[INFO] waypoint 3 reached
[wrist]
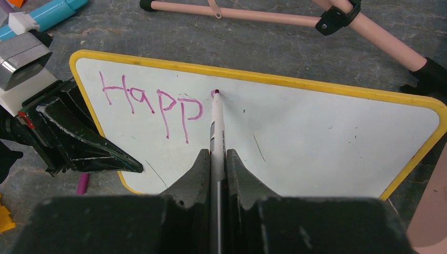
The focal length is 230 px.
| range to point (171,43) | 39 cm |
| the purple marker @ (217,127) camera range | 15 cm |
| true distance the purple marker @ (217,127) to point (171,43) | 29 cm |
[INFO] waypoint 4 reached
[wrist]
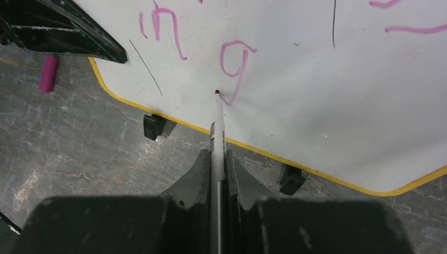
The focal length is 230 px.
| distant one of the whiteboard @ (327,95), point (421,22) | The whiteboard @ (327,95) |
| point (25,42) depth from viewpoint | 18 cm |
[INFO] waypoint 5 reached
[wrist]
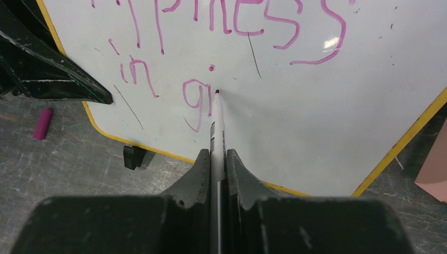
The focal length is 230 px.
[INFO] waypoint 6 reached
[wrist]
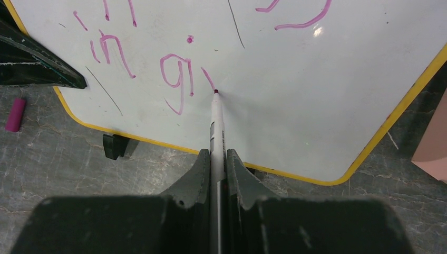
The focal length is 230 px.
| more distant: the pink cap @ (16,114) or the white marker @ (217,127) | The pink cap |
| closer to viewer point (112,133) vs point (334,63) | Point (334,63) |
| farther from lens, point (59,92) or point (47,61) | Point (59,92) |
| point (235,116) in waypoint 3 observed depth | 19 cm |
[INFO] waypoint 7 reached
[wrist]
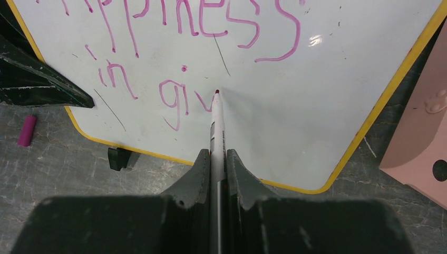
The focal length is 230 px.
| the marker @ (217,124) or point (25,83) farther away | Point (25,83) |
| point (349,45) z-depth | 15 cm |
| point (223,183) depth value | 11 cm |
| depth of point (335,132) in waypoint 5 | 19 cm |
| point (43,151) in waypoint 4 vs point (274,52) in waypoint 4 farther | Point (43,151) in waypoint 4 |
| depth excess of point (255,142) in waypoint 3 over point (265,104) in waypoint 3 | 3 cm |
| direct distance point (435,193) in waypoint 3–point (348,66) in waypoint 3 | 20 cm |
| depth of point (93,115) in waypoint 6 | 24 cm |
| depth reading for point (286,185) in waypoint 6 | 25 cm |
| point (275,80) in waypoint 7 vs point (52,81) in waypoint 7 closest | Point (275,80) in waypoint 7 |
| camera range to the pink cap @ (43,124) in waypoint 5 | 30 cm |
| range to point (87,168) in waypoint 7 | 30 cm |
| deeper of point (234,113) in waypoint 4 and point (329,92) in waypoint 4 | Point (234,113) in waypoint 4 |
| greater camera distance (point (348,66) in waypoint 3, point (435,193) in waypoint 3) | Point (348,66) in waypoint 3 |
